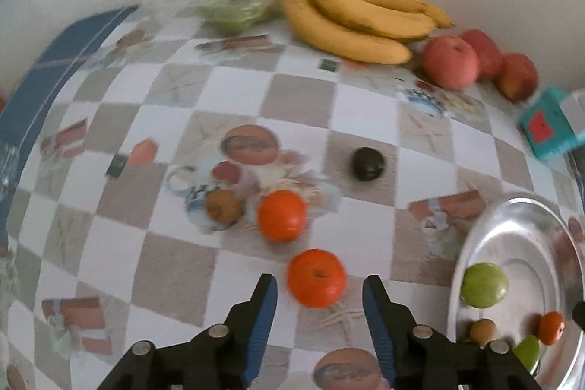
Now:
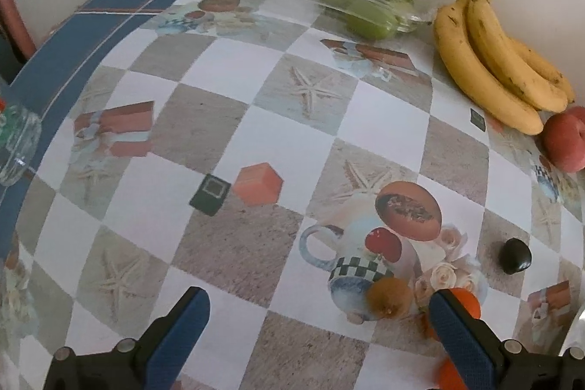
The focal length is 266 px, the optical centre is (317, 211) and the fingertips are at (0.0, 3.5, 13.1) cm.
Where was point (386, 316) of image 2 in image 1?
[230, 225]
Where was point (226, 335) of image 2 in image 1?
[122, 255]
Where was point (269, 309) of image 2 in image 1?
[148, 230]
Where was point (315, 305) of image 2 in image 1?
[177, 223]
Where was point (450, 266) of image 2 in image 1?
[290, 181]
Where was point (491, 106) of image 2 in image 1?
[340, 49]
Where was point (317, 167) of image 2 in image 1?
[180, 131]
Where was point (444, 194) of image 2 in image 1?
[282, 127]
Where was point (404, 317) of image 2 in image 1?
[248, 226]
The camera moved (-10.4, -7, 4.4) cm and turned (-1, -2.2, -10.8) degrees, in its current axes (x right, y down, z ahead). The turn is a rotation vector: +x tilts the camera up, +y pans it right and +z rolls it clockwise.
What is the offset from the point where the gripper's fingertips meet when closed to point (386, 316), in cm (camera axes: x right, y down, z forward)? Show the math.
Match in image 1: (230, 225)
Lens distortion: too large to triangulate
Depth ≈ 13.9 cm
Right of the camera ≈ 3.9 cm
Down from the camera ≈ 6.0 cm
From the fingertips = (right, down, depth) − fingertips = (3.9, 6.0, 13.9) − (0.0, 3.5, 13.1) = (3.9, 2.5, 0.8) cm
Between the fingers? no
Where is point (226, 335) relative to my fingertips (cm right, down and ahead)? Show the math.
Match in image 1: (122, 255)
Lens distortion: too large to triangulate
Depth ≈ 13.8 cm
Right of the camera ≈ -5.4 cm
Down from the camera ≈ 7.3 cm
From the fingertips = (right, down, depth) − fingertips = (-5.4, 7.3, 13.8) − (0.0, 3.5, 13.1) = (-5.4, 3.8, 0.7) cm
Between the fingers? no
